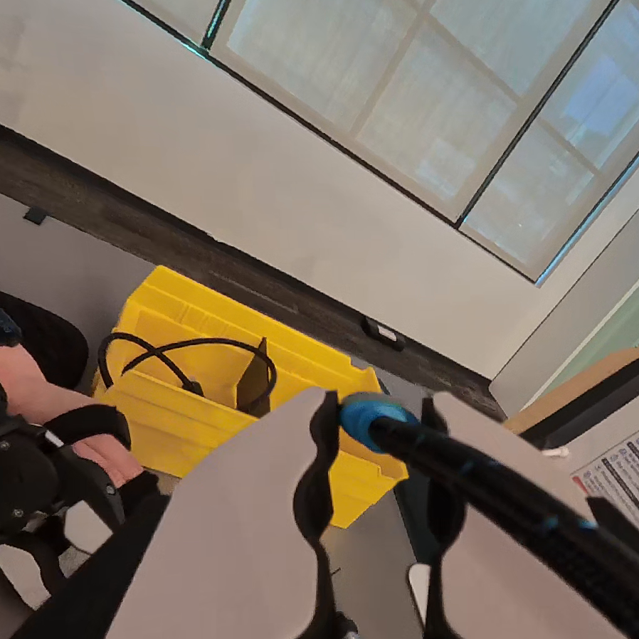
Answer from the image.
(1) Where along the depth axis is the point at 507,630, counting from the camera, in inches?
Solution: The depth is 2.5 inches.
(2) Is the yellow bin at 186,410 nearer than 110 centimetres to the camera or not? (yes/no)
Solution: yes
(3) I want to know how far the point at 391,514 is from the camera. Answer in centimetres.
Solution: Maybe 66.9 centimetres.
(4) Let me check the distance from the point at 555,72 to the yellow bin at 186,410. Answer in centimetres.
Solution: approx 327.5 centimetres
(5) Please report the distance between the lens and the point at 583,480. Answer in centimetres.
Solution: 48.2 centimetres from the camera.
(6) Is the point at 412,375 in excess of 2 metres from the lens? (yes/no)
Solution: yes
